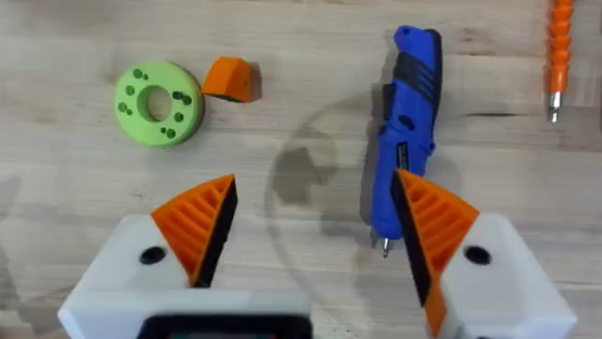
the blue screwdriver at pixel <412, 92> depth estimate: 31.7cm
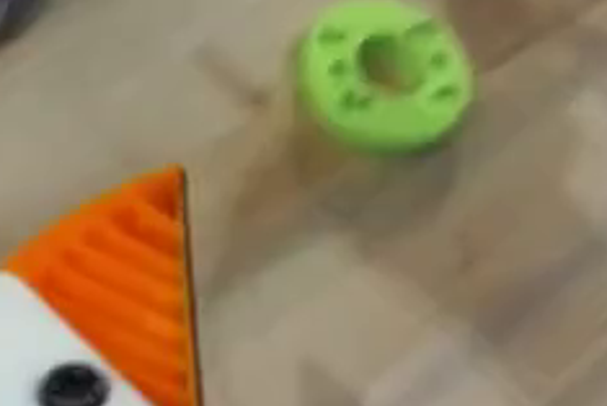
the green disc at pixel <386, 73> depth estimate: 49.3cm
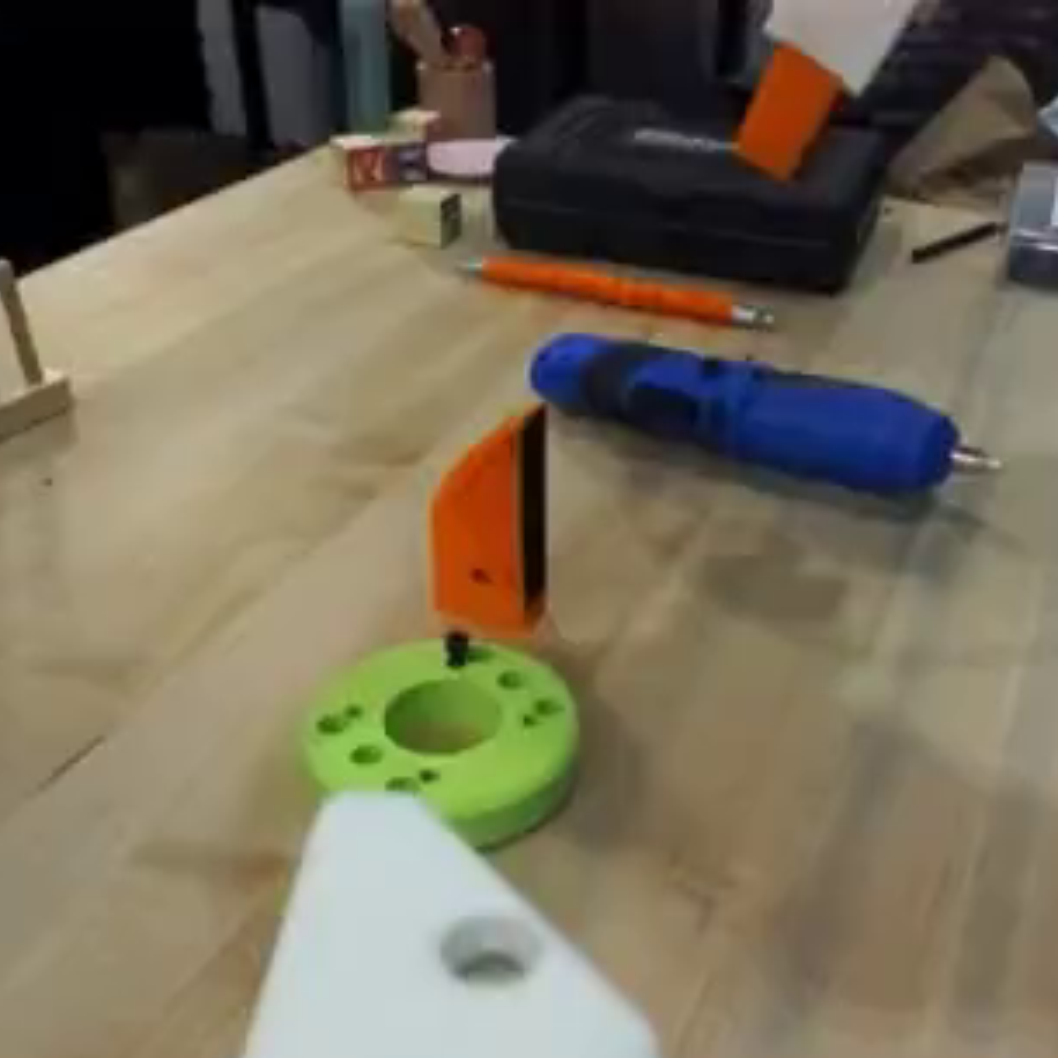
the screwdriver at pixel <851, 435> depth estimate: 55.1cm
